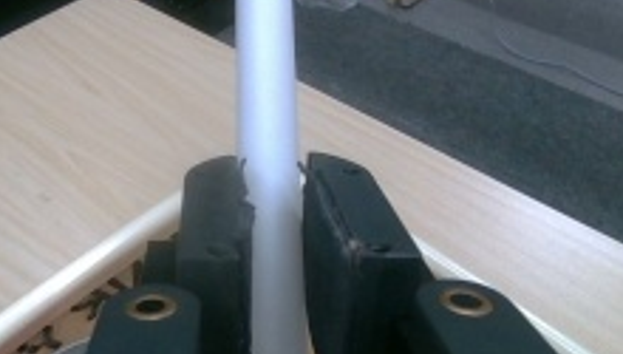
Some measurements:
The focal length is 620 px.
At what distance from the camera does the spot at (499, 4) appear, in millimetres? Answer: 1769 mm.
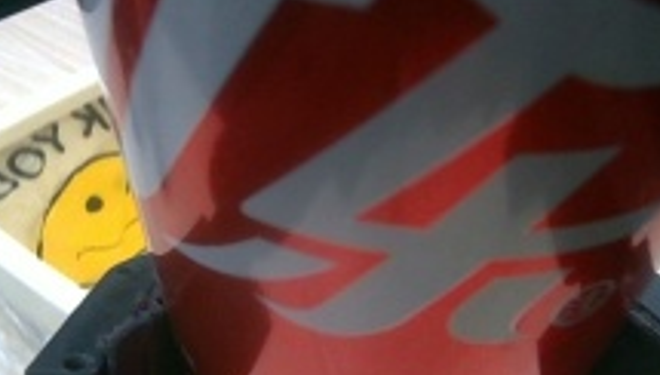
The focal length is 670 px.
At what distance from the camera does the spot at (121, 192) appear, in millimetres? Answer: 299 mm.
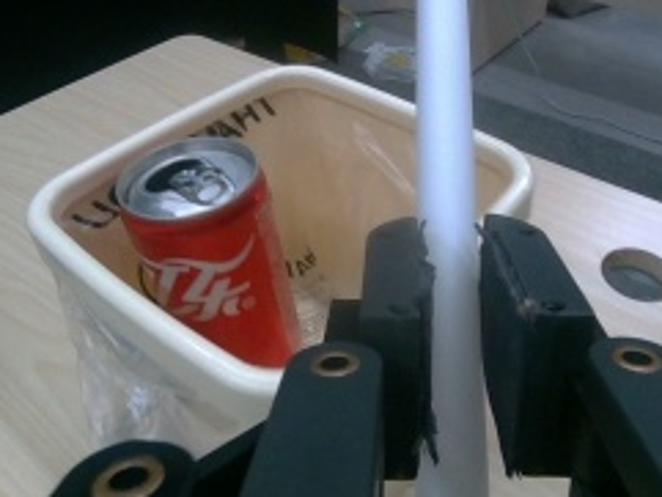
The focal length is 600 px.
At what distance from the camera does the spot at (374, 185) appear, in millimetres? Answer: 318 mm.
